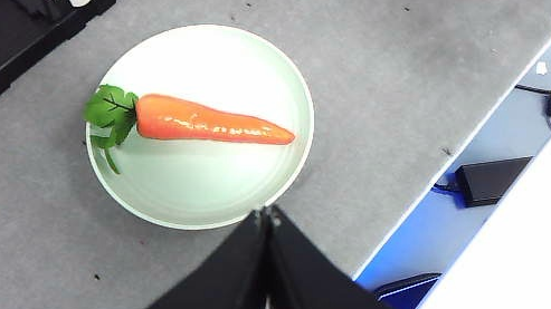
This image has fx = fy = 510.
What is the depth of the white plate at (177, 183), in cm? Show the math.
Actual span ≈ 19.6 cm
Opposite edges: (169, 227), (233, 28)
Span in the image = √((233 − 169)² + (227 − 28)²) = 209 px
Distance from the camera = focal length × actual span ÷ span in the image = 510 × 19.6 ÷ 209 = 47.8 cm
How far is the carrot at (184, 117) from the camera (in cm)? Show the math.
Actual span ≈ 11.7 cm
Opposite edges: (137, 115), (270, 121)
Span in the image = √((270 − 137)² + (121 − 115)²) = 133 px
Distance from the camera = focal length × actual span ÷ span in the image = 510 × 11.7 ÷ 133 = 44.9 cm
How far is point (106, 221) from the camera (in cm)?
43.6
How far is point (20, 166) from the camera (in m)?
0.46
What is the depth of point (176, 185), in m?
0.45
